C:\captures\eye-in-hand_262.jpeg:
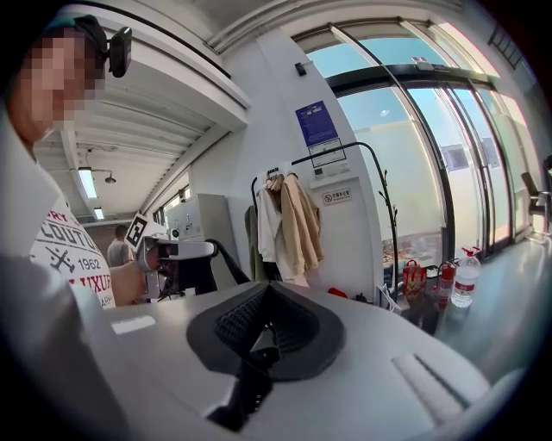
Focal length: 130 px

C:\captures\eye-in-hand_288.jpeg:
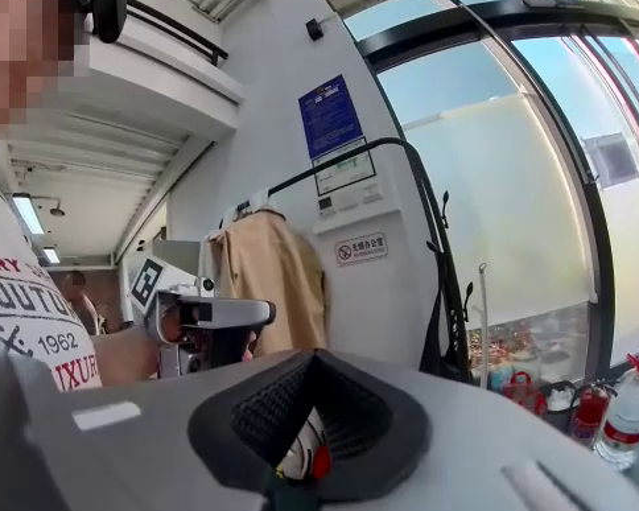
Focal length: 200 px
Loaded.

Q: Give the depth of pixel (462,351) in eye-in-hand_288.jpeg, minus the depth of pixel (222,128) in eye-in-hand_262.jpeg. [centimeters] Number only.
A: -103.8
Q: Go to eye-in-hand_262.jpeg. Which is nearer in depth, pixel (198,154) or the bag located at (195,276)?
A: bag located at (195,276)
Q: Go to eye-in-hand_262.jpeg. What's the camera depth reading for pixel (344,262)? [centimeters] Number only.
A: 109.6
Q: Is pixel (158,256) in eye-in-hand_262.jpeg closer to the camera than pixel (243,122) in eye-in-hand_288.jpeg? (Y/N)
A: Y
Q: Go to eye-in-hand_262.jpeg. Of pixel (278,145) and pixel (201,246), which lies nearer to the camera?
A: pixel (201,246)
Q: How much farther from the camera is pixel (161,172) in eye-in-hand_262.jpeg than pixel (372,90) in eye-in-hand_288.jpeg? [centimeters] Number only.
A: 145.1
